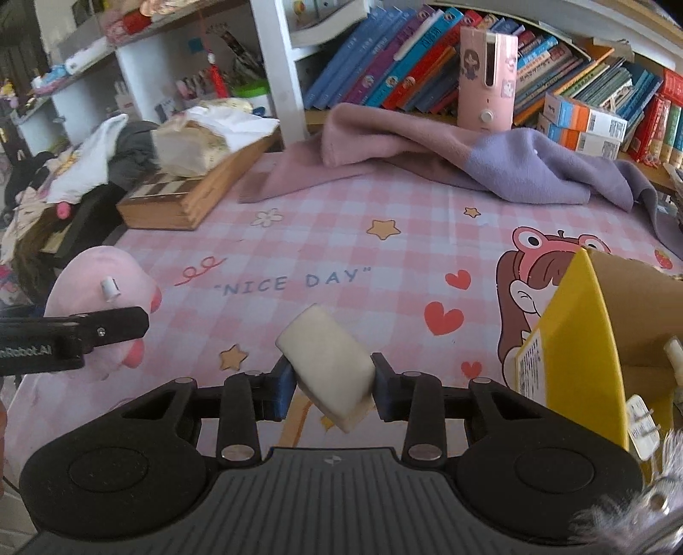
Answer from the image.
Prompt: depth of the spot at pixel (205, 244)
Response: Looking through the camera, the spot at pixel (205, 244) is about 35.7cm away.

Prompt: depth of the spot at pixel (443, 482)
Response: Looking through the camera, the spot at pixel (443, 482) is about 4.6cm away.

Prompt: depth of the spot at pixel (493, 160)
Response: Looking through the camera, the spot at pixel (493, 160) is about 31.2cm away.

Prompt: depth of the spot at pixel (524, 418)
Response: Looking through the camera, the spot at pixel (524, 418) is about 6.5cm away.

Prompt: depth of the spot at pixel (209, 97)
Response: Looking through the camera, the spot at pixel (209, 97) is about 59.0cm away.

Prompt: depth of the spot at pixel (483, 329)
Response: Looking through the camera, the spot at pixel (483, 329) is about 23.8cm away.

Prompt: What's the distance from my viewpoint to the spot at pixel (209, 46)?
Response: The spot at pixel (209, 46) is at a depth of 61.4cm.

